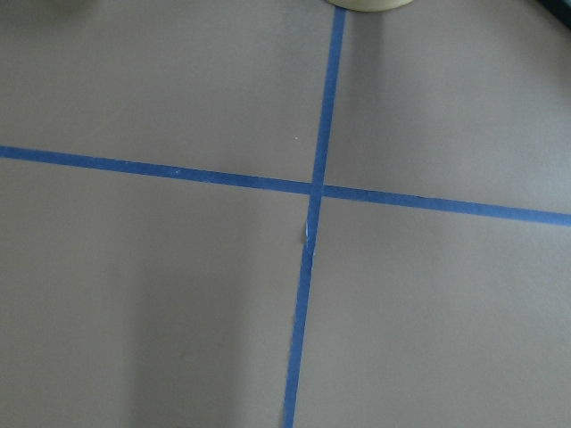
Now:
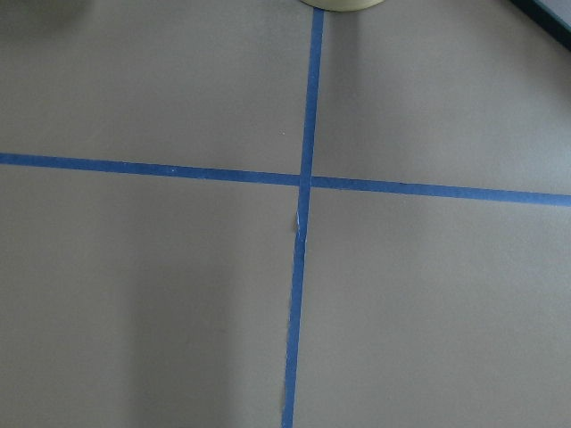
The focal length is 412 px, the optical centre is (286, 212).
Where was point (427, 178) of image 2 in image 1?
[448, 193]
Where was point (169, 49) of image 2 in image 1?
[180, 43]
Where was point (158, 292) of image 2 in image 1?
[155, 300]
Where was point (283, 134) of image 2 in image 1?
[295, 138]
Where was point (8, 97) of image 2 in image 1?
[8, 87]
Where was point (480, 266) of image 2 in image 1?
[500, 290]
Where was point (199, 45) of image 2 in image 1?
[211, 41]
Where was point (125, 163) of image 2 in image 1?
[127, 162]
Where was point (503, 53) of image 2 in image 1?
[535, 62]
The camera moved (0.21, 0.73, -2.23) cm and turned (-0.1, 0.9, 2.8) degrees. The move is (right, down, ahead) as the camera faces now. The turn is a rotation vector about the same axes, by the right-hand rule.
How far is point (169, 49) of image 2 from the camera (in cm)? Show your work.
In image 1: (180, 43)
Lens distortion: small
With the camera's turn undone = (180, 43) rotated by (0.1, -0.9, -2.8) degrees = (165, 47)
Disparity in x = 165 − 169 = -4 px, too small to triangulate
Estimated depth ≈ 37.3 cm
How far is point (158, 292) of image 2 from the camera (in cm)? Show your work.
In image 1: (155, 300)
Lens distortion: small
With the camera's turn undone = (155, 300) rotated by (0.1, -0.9, -2.8) degrees = (152, 306)
Disparity in y = 306 − 292 = 14 px
Pixels from centre = 306 − 212 = 94 px
Depth = (focal length × move down − pixels from centre × move ahead) / disparity = (412 × 0.73 − 94 × (-2.23)) / 14 = (300.76 − (-209.62)) / 14 = 510.38 / 14 = 36.5 cm
